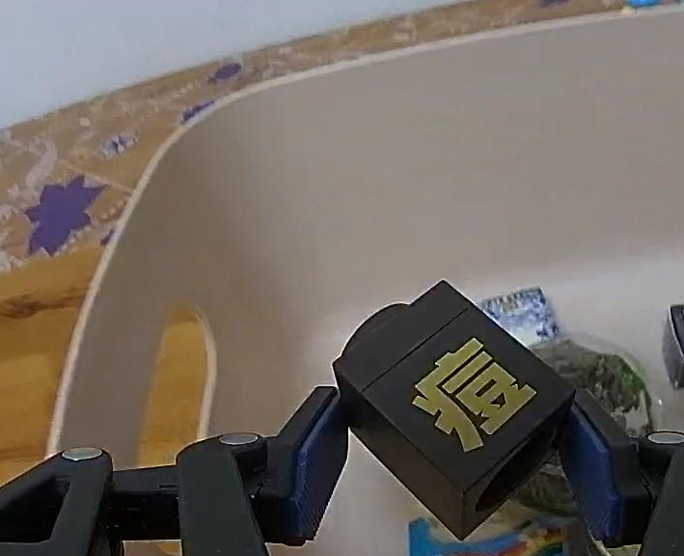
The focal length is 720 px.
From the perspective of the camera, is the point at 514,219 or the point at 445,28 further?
the point at 445,28

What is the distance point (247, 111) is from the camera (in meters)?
0.23

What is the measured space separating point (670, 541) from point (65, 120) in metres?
0.55

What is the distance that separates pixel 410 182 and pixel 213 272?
76mm

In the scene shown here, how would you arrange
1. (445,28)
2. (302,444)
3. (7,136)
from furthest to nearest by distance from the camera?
(7,136) → (445,28) → (302,444)

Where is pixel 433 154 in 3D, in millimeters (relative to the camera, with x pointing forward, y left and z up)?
(247, -32, 43)

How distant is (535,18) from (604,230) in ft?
0.85

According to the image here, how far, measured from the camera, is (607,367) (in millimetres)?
200

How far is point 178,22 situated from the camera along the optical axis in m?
0.52

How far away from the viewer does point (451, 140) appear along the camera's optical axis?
0.24 meters

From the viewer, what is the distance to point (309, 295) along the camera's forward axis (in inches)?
11.15

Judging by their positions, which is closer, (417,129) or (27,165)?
(417,129)

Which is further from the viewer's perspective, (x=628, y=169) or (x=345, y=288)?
(x=345, y=288)

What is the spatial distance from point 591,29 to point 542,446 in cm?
14.6

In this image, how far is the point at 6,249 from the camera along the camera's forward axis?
1.407ft

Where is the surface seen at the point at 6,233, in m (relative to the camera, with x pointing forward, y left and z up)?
(0.442, 0.225, 0.026)

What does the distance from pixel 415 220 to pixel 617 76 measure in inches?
3.55

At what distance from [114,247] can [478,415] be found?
0.11 metres

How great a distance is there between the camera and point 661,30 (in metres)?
0.21

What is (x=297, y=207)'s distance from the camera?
0.26 metres

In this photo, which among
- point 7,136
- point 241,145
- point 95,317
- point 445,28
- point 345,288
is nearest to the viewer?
point 95,317

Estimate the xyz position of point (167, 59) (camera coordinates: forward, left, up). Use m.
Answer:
(0.536, 0.141, 0.168)

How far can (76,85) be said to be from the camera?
54.6cm
